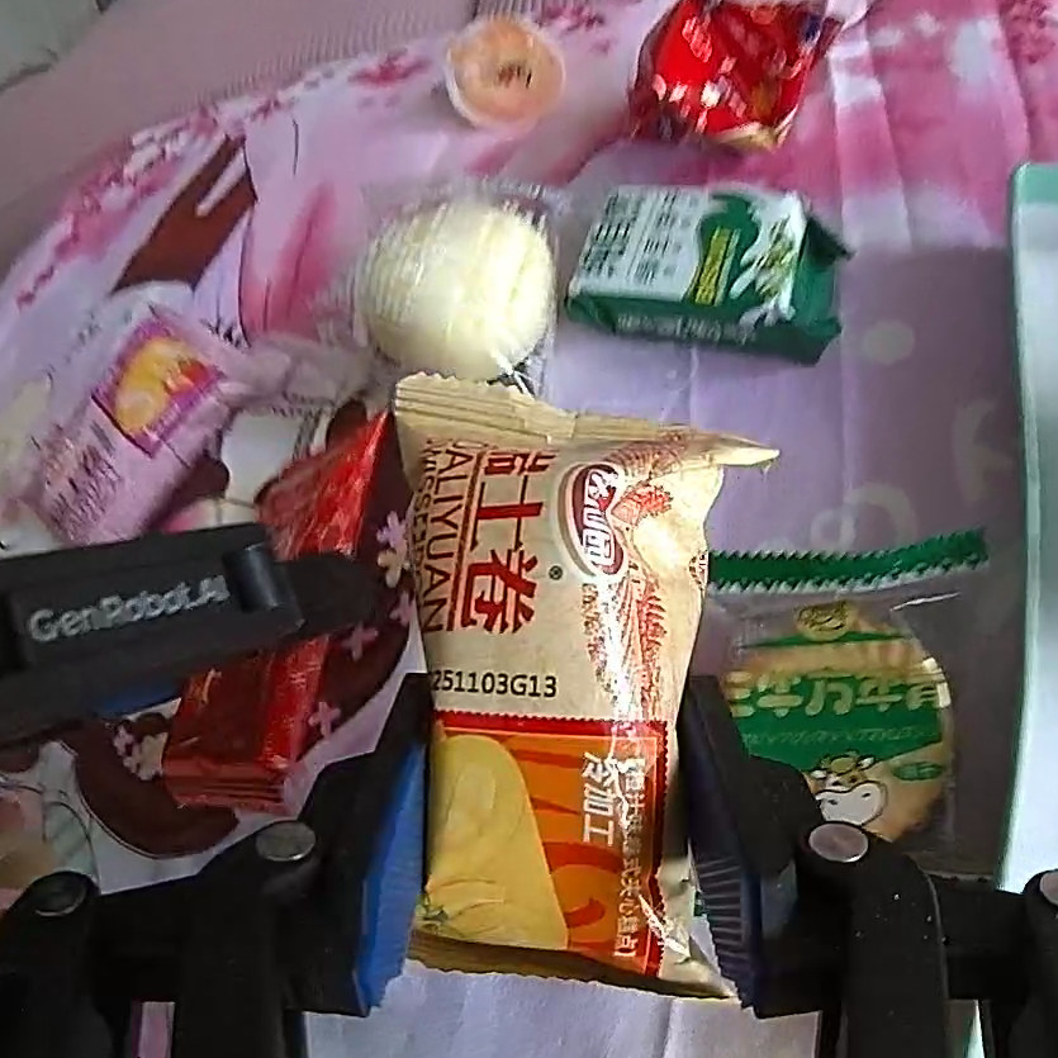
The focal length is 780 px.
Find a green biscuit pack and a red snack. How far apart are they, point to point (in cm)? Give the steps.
Green biscuit pack: at (674, 262), depth ≈ 19.8 cm
Red snack: at (724, 69), depth ≈ 21.3 cm
Gap across the image ≈ 7.4 cm
Depth gap = 21.3 − 19.8 = 1.5 cm
Straight-line distance = √(gap across the image² + depth gap²) = √(7.4² + 1.5²) = 7.6 cm
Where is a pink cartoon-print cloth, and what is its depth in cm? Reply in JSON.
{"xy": [245, 205], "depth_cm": 32.6}
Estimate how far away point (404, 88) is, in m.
0.336
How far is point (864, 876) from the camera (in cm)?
7.0
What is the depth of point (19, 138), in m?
0.655
